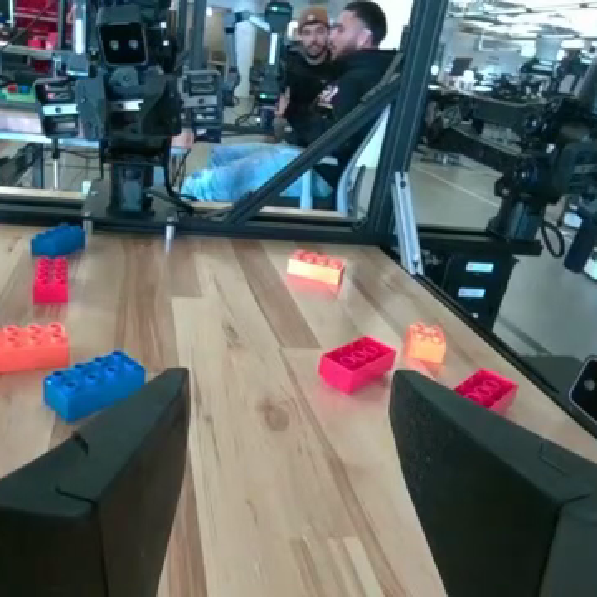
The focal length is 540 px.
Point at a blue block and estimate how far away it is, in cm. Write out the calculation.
Location: (98, 382)
Edge pixels: (47, 403), (142, 367)
Apparent span = √((142 - 47)² + (403 - 367)²) = 102 px
Real span ≈ 6.8 cm
Distance = focal length × real span / apparent span = 540 × 6.8 / 102 = 36.0 cm
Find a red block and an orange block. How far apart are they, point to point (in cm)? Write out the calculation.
Red block: at (359, 362), depth ≈ 43.8 cm
Orange block: at (17, 349), depth ≈ 39.8 cm
Offset across the image ≈ 26.2 cm
Depth offset = 43.8 - 39.8 = 4.0 cm
Distance = √(offset across the image² + depth offset²) = √(26.2² + 4.0²) = 26.5 cm
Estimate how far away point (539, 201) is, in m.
0.812
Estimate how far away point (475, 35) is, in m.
3.478
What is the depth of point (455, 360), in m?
0.501
